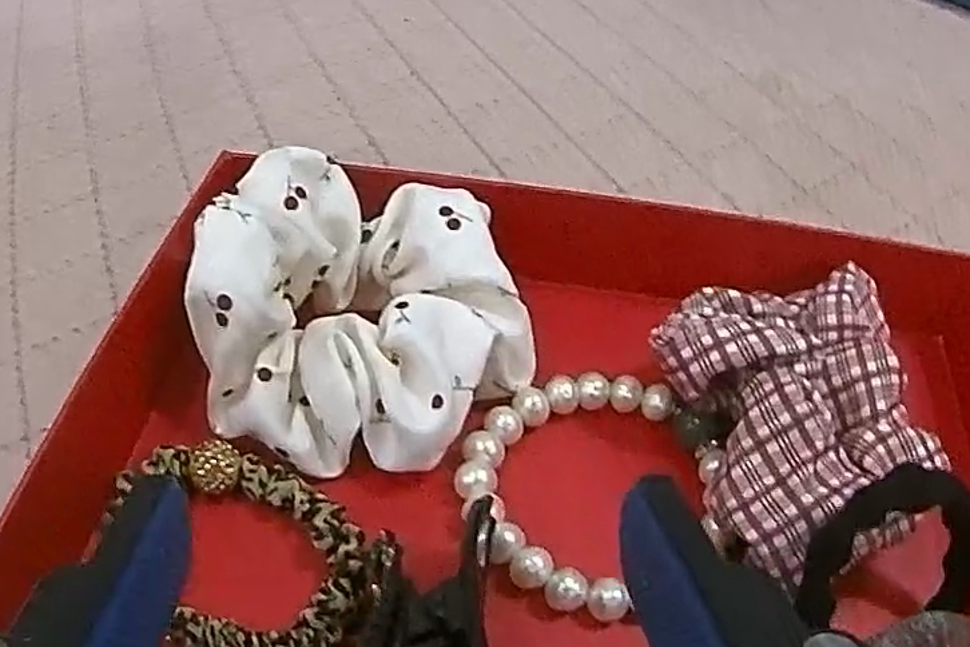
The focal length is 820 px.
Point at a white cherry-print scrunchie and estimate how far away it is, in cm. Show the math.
Pixel: (285, 245)
Endpoints: (189, 320), (519, 297)
Span in the image = √((519 - 189)² + (320 - 297)²) = 331 px
True span ≈ 8.1 cm
Depth = focal length · true span / span in the image = 820 · 8.1 / 331 = 20.1 cm
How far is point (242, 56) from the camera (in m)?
0.357
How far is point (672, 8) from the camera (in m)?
0.383
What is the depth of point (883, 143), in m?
0.300
